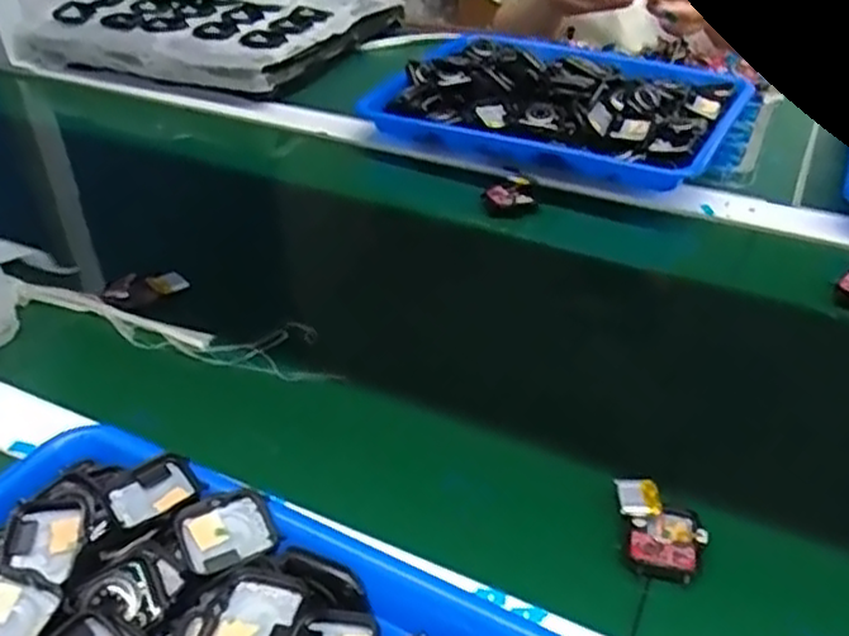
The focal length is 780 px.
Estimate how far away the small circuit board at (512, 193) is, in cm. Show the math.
Edge pixels: (482, 196), (530, 190)
Real span ≈ 4.2 cm
Apparent span = √((530 − 482)² + (196 − 190)²) = 48 px
Distance = focal length × real span / apparent span = 780 × 4.2 / 48 = 68.2 cm
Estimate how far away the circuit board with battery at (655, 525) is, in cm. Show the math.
Edge pixels: (651, 479), (651, 576)
Real span ≈ 5.0 cm
Apparent span = 576 − 479 = 97 px
Distance = focal length × real span / apparent span = 780 × 5.0 / 97 = 40.2 cm
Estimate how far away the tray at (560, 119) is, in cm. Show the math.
Edge pixels: (370, 91), (719, 151)
Real span ≈ 34.6 cm
Apparent span = √((719 − 370)² + (151 − 91)²) = 354 px
Distance = focal length × real span / apparent span = 780 × 34.6 / 354 = 76.2 cm
